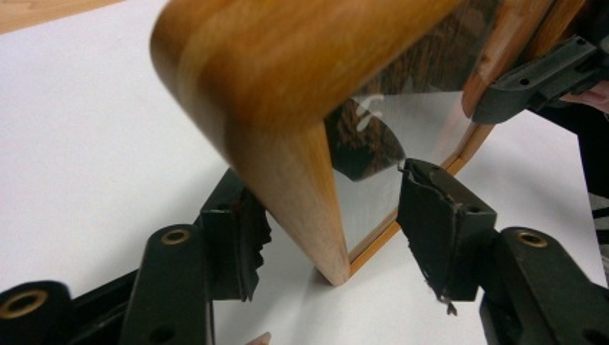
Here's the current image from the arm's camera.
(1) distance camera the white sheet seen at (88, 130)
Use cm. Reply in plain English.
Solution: The estimated depth of the white sheet seen at (88, 130) from the camera is 20.8 centimeters.
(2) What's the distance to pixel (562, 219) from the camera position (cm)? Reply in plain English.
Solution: Pixel (562, 219) lies at roughly 26.6 centimeters from the camera.
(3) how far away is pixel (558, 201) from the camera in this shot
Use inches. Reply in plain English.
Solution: Pixel (558, 201) appears at a camera distance of 11.0 inches.
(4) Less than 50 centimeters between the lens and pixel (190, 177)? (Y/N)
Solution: Y.
